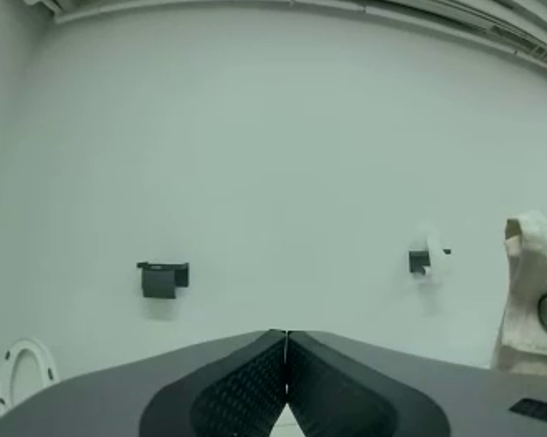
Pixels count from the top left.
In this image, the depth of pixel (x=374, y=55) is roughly 1.21 m.
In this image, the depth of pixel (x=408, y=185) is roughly 1.12 m.
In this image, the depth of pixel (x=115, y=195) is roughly 1.06 m.
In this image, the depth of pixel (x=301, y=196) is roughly 1.09 m.
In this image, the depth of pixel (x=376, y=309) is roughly 1.05 m.
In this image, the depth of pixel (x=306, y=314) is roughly 1.03 m.
